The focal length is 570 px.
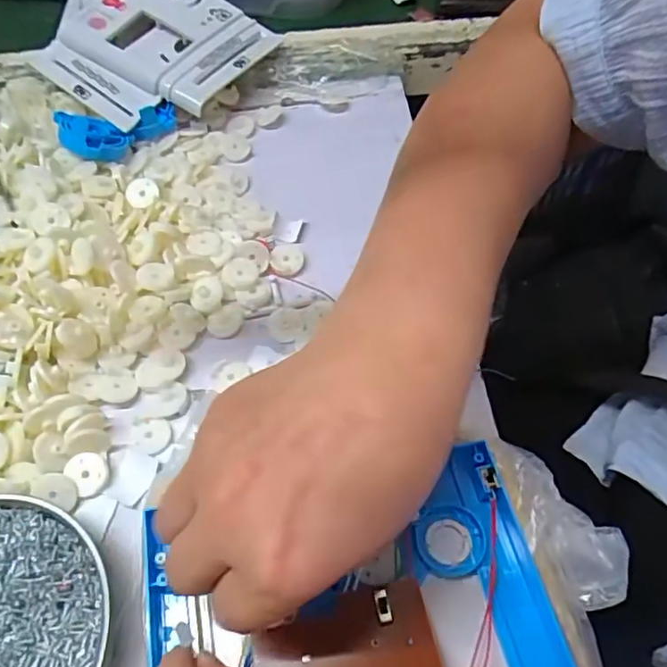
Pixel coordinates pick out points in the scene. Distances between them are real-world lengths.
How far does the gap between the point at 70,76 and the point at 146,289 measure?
0.228 m

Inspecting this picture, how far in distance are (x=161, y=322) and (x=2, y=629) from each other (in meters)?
0.177

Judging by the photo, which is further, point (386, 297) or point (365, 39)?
point (365, 39)

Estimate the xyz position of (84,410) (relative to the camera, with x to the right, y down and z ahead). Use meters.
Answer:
(-0.137, 0.042, 0.310)

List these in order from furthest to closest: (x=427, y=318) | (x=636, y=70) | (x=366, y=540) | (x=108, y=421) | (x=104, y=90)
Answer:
(x=104, y=90) > (x=108, y=421) > (x=636, y=70) > (x=427, y=318) > (x=366, y=540)

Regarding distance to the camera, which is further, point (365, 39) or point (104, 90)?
point (365, 39)

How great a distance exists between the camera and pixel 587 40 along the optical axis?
0.267 m

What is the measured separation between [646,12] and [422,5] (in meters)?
0.396

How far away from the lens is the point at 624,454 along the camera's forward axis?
35.0 cm

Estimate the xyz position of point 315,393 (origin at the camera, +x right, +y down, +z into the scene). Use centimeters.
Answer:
(-0.6, 2.0, 19.2)

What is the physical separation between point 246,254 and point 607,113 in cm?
22.0

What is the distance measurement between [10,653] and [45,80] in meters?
0.428

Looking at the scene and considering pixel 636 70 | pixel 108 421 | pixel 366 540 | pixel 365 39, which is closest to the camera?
pixel 366 540

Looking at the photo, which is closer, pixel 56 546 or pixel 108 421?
pixel 56 546

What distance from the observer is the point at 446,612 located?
9.77 inches

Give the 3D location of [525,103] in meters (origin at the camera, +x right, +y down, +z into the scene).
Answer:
(0.090, -0.108, 0.273)

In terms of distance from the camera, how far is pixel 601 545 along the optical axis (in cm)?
25.9

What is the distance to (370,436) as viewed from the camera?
183mm

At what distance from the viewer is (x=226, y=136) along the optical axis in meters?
0.452

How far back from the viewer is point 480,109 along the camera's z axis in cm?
26.6

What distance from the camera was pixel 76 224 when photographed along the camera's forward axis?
370 millimetres

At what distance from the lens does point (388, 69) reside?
50.8 centimetres

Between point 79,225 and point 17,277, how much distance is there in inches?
2.06
